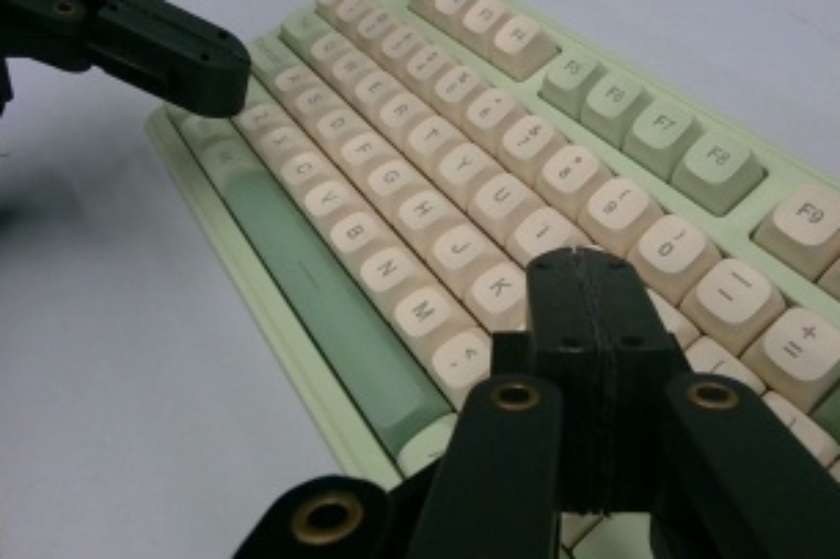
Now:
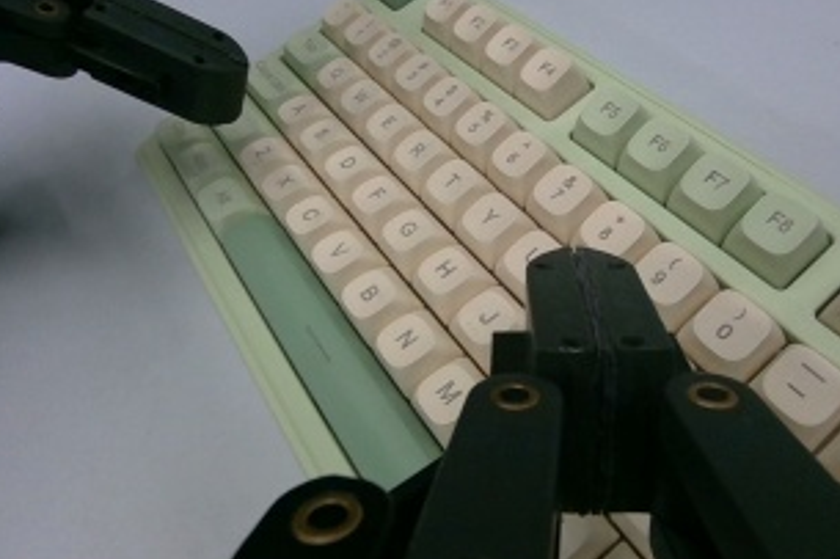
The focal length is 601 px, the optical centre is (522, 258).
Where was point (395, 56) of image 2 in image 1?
[381, 29]
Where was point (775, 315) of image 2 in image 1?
[712, 236]
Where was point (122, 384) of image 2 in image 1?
[133, 328]
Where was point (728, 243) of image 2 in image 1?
[675, 179]
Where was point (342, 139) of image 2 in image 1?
[333, 103]
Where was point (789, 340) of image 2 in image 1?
[723, 256]
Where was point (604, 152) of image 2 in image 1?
[567, 106]
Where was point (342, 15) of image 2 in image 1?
out of view
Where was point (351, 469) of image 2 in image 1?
[336, 380]
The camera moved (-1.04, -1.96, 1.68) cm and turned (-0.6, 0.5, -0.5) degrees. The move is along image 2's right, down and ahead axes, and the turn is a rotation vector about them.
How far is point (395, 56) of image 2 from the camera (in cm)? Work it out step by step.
Match in image 1: (381, 29)
Lens distortion: small
Corrected for the turn = (381, 29) rotated by (0.6, -0.5, 0.5) degrees = (377, 20)
Parallax in y = 20 - 56 = -36 px
Pixels from centre = 20 - 258 = -238 px
Depth = (focal length * move down - pixels from centre * move ahead) / parallax = (601 * (-1.96) - (-238) * 1.68) / (-36) = (-1177.96 - (-399.84)) / (-36) = -778.12 / (-36) = 21.6 cm
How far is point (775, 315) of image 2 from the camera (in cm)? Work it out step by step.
Match in image 1: (712, 236)
Lens distortion: small
Corrected for the turn = (712, 236) rotated by (0.6, -0.5, 0.5) degrees = (707, 231)
Parallax in y = 231 - 315 = -84 px
Pixels from centre = 231 - 258 = -27 px
Depth = (focal length * move down - pixels from centre * move ahead) / parallax = (601 * (-1.96) - (-27) * 1.68) / (-84) = (-1177.96 - (-45.36)) / (-84) = -1132.6 / (-84) = 13.5 cm
